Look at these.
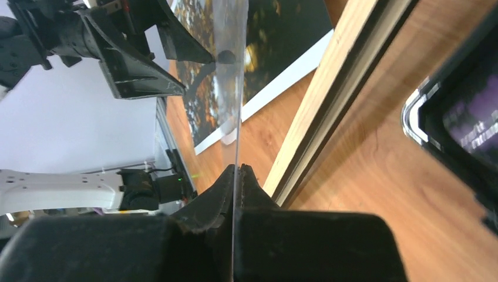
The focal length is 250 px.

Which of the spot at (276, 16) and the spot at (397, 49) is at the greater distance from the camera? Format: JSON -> {"value": "spot at (276, 16)"}
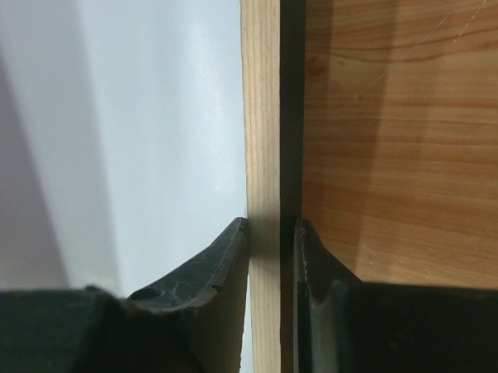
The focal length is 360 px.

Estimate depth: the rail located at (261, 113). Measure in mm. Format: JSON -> {"value_mm": 124}
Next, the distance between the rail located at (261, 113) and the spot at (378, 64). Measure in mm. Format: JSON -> {"value_mm": 63}
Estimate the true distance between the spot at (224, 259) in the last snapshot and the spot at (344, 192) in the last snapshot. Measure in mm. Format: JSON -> {"value_mm": 87}
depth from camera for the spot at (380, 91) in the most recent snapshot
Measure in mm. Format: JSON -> {"value_mm": 150}
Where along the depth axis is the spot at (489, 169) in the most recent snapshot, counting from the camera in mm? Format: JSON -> {"value_mm": 133}
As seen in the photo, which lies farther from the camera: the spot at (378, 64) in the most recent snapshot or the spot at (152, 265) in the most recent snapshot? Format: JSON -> {"value": "spot at (152, 265) in the most recent snapshot"}
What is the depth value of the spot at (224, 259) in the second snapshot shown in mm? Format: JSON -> {"value_mm": 99}
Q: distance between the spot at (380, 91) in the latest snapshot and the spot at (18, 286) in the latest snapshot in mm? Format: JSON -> {"value_mm": 359}
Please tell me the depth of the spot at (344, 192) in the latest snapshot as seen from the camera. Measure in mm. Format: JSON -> {"value_mm": 167}
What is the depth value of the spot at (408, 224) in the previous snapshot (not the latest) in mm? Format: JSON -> {"value_mm": 163}
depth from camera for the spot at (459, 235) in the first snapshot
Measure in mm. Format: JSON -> {"value_mm": 139}
